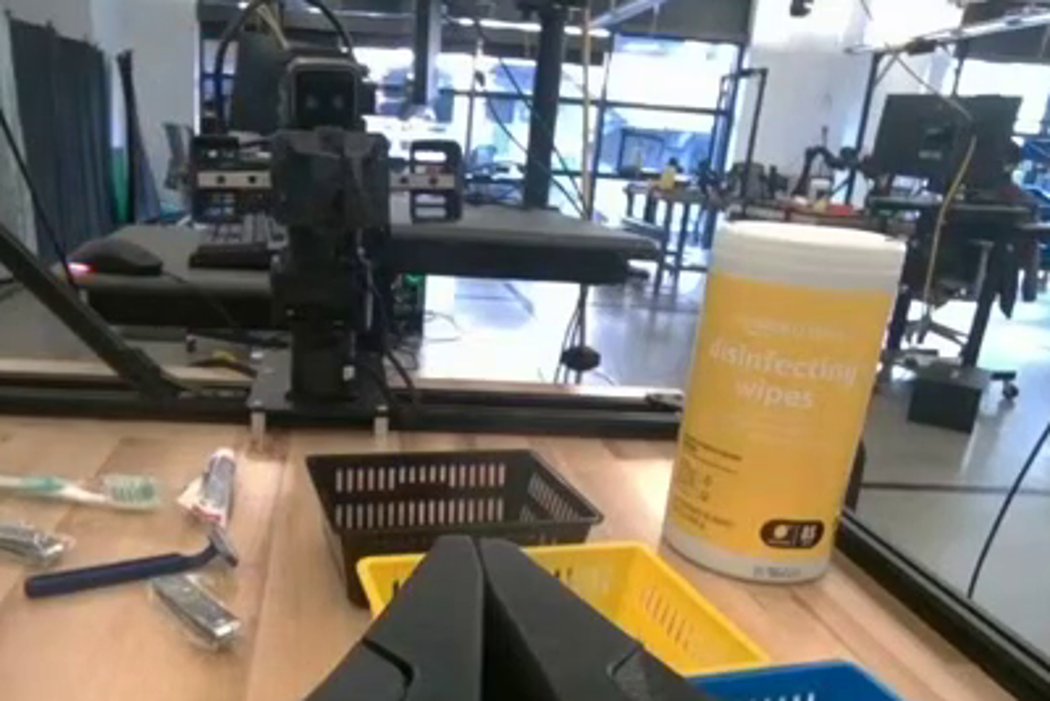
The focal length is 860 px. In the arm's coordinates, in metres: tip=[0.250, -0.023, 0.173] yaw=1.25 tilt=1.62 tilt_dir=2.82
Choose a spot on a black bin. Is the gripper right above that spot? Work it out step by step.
Black bin: pixel (402, 500)
Spot straight below the gripper: below the picture
Gap right in the picture ~ -0.002 m
Gap up in the picture ~ 0.406 m
Picture right, in the arm's axes = (cos(yaw), sin(yaw)) = (cos(1.25), sin(1.25)) = (0.315, 0.949)
Picture up, in the arm's axes = (-sin(yaw), cos(yaw)) = (-0.949, 0.315)
Move = gap right * picture right + gap up * picture up = -0.002 * (0.315, 0.949) + 0.406 * (-0.949, 0.315) = (-0.386, 0.126) m
Goal = tip + move = (0.250, -0.023) + (-0.386, 0.126) = (-0.136, 0.103) m
Length of the move = sqrt((-0.386)**2 + 0.126**2) = 0.406 m
Lined up (within 0.02 m)? 0.406 >= 0.02, so no
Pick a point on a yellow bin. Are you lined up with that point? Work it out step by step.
Yellow bin: pixel (612, 573)
Spot straight below the gripper: below the picture
Gap right in the picture ~ 0.108 m
Gap up in the picture ~ 0.303 m
Picture right, in the arm's axes = (cos(yaw), sin(yaw)) = (cos(1.25), sin(1.25)) = (0.315, 0.949)
Picture up, in the arm's axes = (-sin(yaw), cos(yaw)) = (-0.949, 0.315)
Move = gap right * picture right + gap up * picture up = 0.108 * (0.315, 0.949) + 0.303 * (-0.949, 0.315) = (-0.254, 0.198) m
Goal = tip + move = (0.250, -0.023) + (-0.254, 0.198) = (-0.004, 0.175) m
Length of the move = sqrt((-0.254)**2 + 0.198**2) = 0.322 m
Lined up (within 0.02 m)? 0.322 >= 0.02, so no
